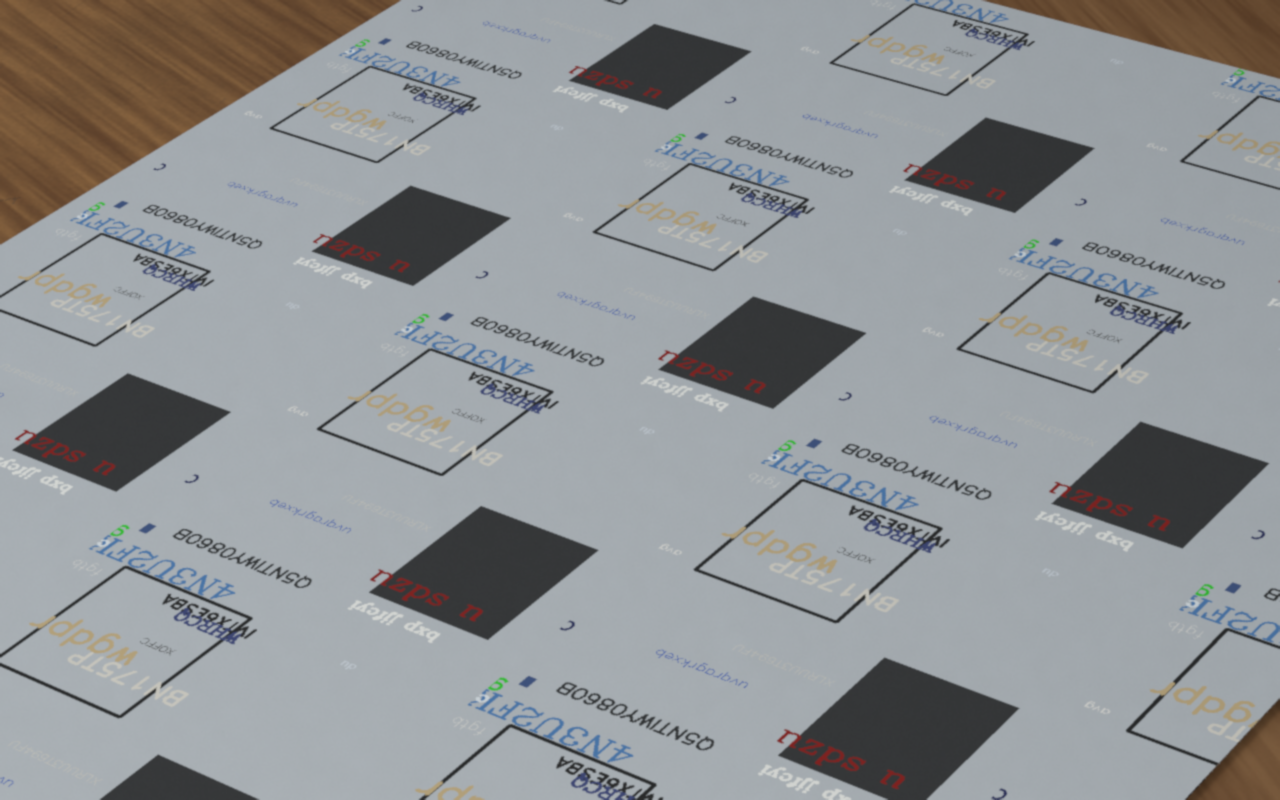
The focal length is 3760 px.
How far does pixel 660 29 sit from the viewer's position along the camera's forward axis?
603 millimetres

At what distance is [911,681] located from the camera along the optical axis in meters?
0.453

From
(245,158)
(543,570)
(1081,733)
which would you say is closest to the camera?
(1081,733)

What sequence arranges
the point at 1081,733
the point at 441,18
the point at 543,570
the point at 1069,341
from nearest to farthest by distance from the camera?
1. the point at 1081,733
2. the point at 543,570
3. the point at 1069,341
4. the point at 441,18

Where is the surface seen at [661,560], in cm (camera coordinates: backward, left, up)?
(-47.7, -0.3, -2.0)

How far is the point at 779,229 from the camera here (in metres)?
0.547

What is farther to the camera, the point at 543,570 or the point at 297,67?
the point at 297,67

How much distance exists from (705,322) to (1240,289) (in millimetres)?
75

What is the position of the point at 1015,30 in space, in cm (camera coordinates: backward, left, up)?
(-59.7, -6.0, 5.9)

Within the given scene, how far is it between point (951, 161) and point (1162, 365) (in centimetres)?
6.5

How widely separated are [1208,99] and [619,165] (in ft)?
0.299

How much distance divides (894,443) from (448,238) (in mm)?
86

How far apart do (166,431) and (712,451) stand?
0.075 meters

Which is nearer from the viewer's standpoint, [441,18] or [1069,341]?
[1069,341]

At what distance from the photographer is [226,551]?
0.483 m

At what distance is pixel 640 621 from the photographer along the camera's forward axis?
0.466 meters

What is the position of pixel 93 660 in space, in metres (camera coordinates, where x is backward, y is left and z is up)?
(-0.464, 0.068, -0.032)

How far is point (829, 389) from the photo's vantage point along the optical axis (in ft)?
1.671

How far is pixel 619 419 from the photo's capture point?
1.658ft

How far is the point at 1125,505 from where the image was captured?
0.482 meters

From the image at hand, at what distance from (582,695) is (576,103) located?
0.153m

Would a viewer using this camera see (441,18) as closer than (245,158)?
No

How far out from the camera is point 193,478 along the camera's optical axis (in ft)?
1.635
